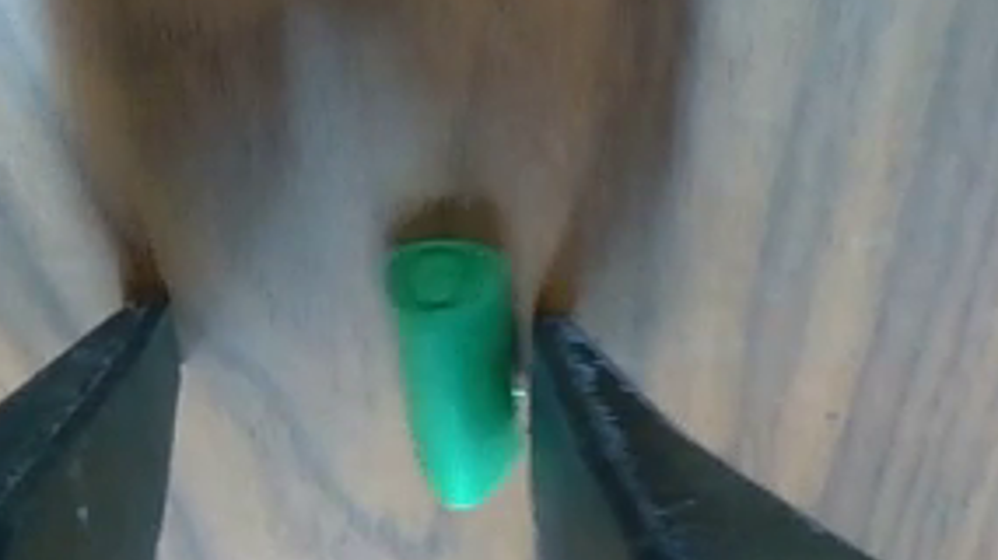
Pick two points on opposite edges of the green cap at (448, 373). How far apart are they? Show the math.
Actual span ≈ 1.1 cm
Edge pixels: (407, 377), (512, 368)
Apparent span = √((512 − 407)² + (377 − 368)²) = 105 px
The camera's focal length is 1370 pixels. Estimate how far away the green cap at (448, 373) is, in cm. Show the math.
Depth = focal length × actual span ÷ apparent span = 1370 × 1.1 ÷ 105 = 14.4 cm
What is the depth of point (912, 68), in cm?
12.6
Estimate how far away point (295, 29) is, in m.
0.12
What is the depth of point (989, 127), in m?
0.13
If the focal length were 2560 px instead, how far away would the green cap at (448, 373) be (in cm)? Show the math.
Depth = focal length × actual span ÷ apparent span = 2560 × 1.1 ÷ 105 = 26.8 cm
